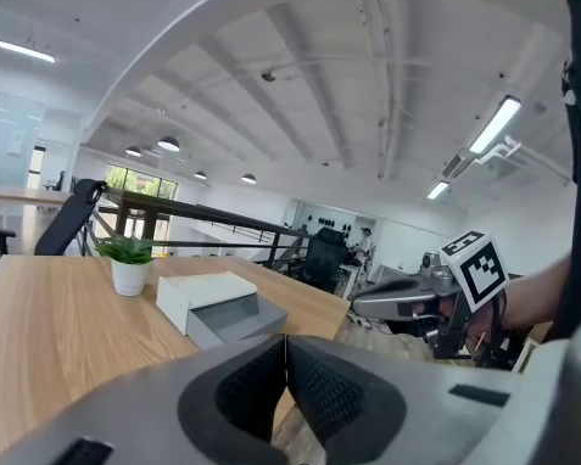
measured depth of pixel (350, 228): 19.2 ft
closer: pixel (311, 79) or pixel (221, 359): pixel (221, 359)
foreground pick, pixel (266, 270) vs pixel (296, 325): pixel (296, 325)
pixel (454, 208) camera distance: 15.1 ft
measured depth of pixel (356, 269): 8.3 ft
